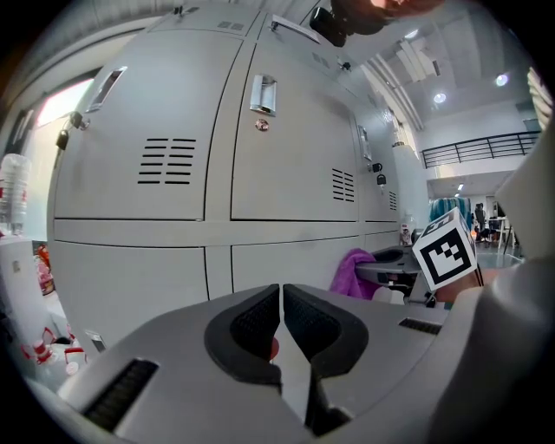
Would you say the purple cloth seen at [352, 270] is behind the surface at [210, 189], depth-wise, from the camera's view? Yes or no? Yes.
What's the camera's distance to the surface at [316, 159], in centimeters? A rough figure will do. 21
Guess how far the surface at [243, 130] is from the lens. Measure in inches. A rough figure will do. 6
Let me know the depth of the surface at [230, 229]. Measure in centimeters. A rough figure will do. 15
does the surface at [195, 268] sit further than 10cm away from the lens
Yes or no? Yes.
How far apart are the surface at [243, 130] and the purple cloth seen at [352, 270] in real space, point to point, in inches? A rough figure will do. 11
